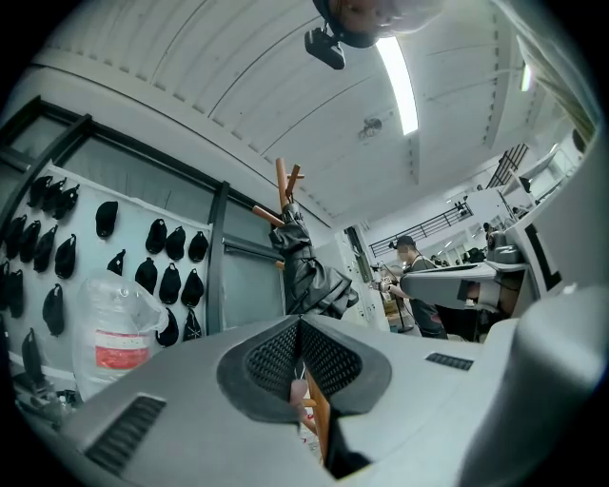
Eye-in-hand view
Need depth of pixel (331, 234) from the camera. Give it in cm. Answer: 291.2
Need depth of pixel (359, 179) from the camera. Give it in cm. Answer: 200.2
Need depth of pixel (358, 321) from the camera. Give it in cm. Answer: 115.5
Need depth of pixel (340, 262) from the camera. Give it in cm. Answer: 141.7
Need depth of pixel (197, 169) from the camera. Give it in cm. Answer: 116.6
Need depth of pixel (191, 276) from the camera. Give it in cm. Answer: 88.4
